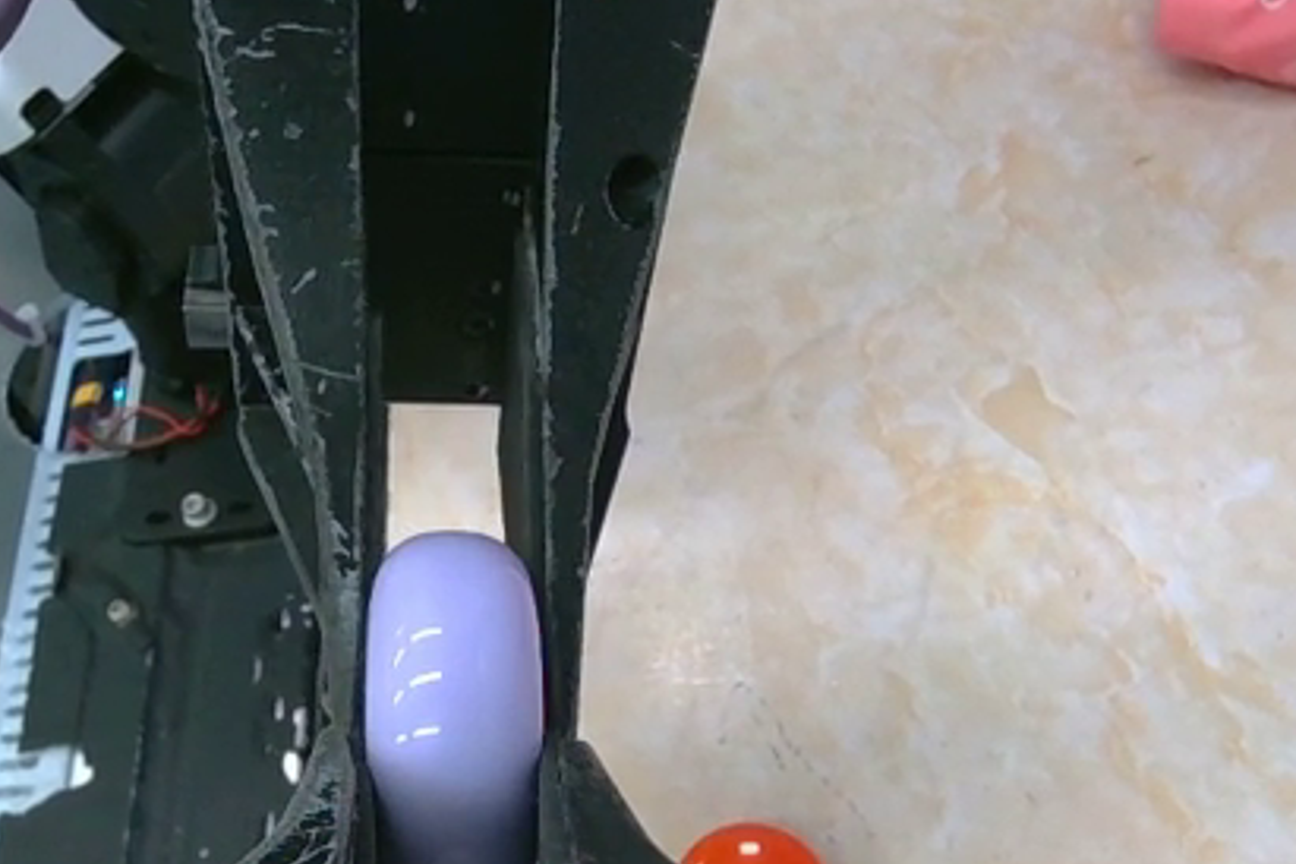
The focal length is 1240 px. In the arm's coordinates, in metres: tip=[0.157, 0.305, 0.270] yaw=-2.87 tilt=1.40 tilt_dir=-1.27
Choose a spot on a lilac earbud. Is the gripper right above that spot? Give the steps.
Lilac earbud: at (458, 670)
Spot straight below the gripper: (486, 761)
Offset right in the image ≈ 0.000 m
Offset up in the image ≈ 0.003 m
Image right, in the arm's axes = (cos(yaw), sin(yaw)) = (cos(-2.87), sin(-2.87)) = (-0.963, -0.268)
Image up, in the arm's axes = (-sin(yaw), cos(yaw)) = (0.268, -0.963)
Move = offset right × image right + offset up × image up = 0.000 × (-0.963, -0.268) + 0.003 × (0.268, -0.963) = (0.001, -0.003) m
New position = tip + move = (0.157, 0.305) + (0.001, -0.003) = (0.158, 0.302) m
Length of the move = √(0.001² + (-0.003)²) = 0.003 m
Lined up (within 0.02 m)? 0.003 < 0.02, so yes
